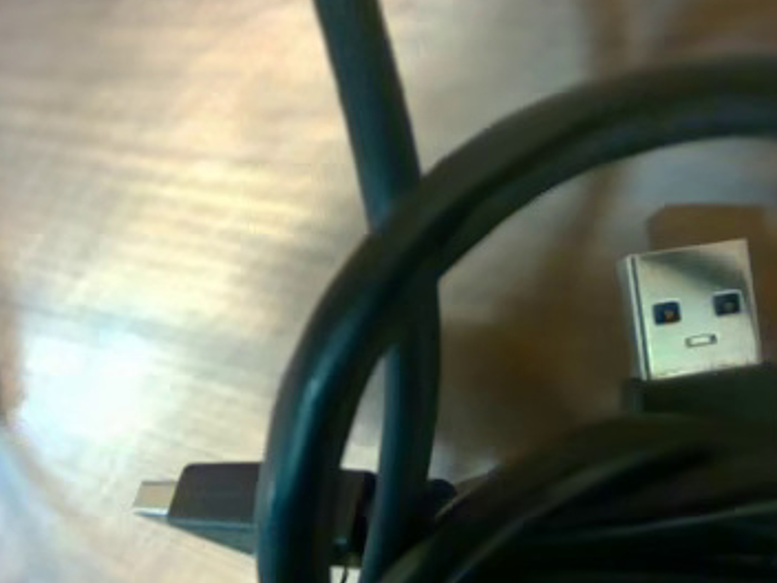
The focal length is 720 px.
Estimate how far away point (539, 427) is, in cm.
10.0
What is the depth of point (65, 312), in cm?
14.4
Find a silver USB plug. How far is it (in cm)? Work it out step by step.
Pixel: (694, 323)
Edge pixels: (683, 247), (701, 372)
Apparent size = √((701 − 683)² + (372 − 247)²) = 126 px
Actual size ≈ 1.3 cm
Depth = focal length × actual size ÷ apparent size = 720 × 1.3 ÷ 126 = 7.4 cm
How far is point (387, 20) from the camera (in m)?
0.088
